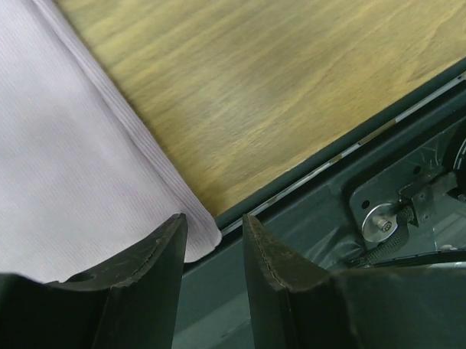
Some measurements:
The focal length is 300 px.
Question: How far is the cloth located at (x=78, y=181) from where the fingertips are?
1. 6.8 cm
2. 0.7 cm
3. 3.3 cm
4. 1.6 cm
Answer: 1.

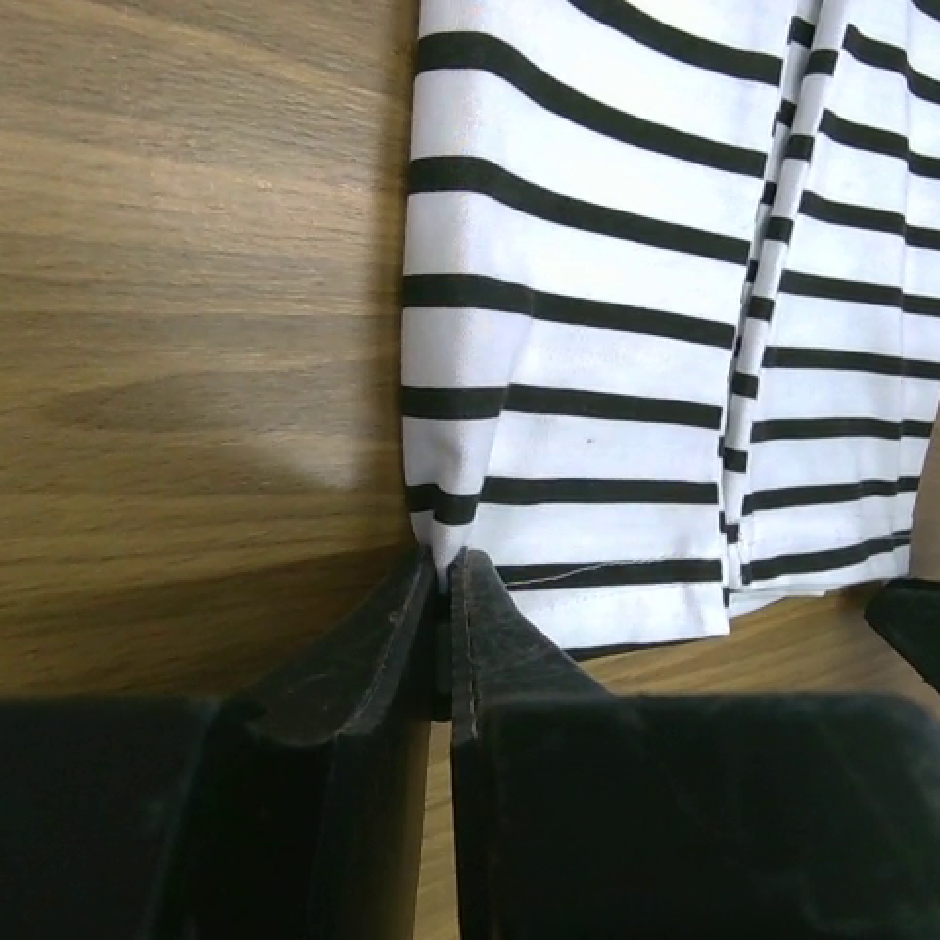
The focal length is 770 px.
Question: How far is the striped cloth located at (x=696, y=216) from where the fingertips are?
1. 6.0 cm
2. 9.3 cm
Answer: 2.

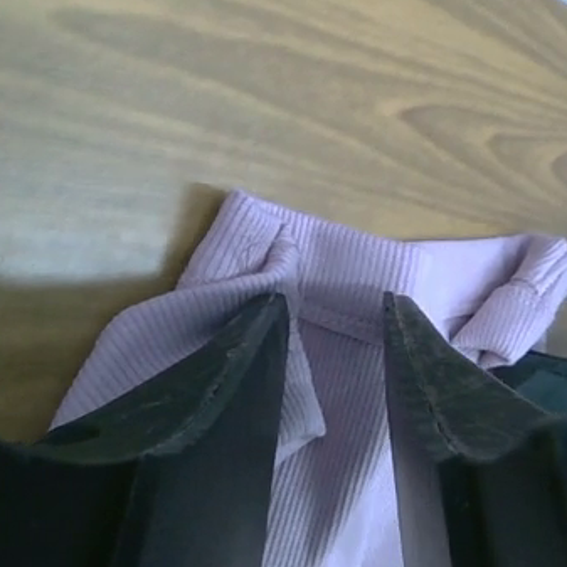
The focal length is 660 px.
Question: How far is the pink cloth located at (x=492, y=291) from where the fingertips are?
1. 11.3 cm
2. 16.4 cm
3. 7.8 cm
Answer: 3.

